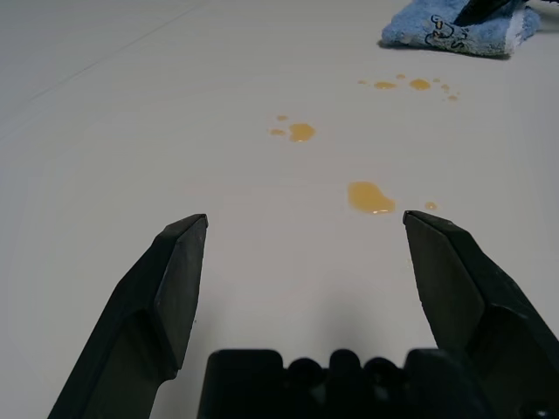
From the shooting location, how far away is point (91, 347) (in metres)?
0.068

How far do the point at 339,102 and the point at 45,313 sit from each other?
301 millimetres

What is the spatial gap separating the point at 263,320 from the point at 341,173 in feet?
0.447

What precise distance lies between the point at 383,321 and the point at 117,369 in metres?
0.148

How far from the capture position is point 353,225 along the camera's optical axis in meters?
0.234

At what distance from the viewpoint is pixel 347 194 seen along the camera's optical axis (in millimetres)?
256

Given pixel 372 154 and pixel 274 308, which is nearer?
pixel 274 308

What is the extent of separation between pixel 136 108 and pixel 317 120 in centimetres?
18.8

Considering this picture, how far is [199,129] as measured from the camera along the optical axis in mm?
324

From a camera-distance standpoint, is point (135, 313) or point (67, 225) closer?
point (135, 313)

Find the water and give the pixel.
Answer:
(370,196)

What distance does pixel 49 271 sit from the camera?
0.215 m

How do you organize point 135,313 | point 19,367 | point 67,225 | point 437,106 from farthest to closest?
point 437,106 > point 67,225 > point 19,367 > point 135,313

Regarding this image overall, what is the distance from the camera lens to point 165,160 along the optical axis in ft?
0.961

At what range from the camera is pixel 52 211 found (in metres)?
0.252

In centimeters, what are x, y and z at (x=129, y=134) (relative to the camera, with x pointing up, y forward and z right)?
(7.2, 32.1, -14.0)

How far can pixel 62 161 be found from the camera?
295 mm

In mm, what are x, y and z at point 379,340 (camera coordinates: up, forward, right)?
(-67, 178, 52)
